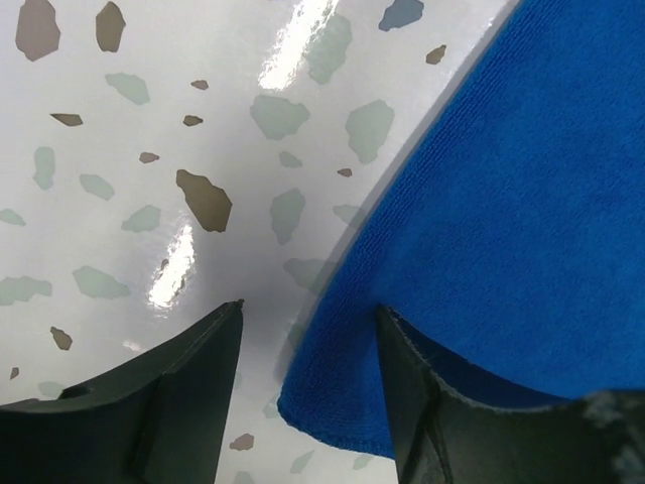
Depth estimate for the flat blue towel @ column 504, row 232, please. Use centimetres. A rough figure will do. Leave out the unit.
15
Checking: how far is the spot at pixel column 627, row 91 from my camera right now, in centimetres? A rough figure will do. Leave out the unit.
14
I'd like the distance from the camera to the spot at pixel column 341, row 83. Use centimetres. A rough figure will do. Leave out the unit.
13
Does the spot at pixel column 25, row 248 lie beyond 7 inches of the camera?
No
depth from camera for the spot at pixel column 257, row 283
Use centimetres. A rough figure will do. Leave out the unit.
15
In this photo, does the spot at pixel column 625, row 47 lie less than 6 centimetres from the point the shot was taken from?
No
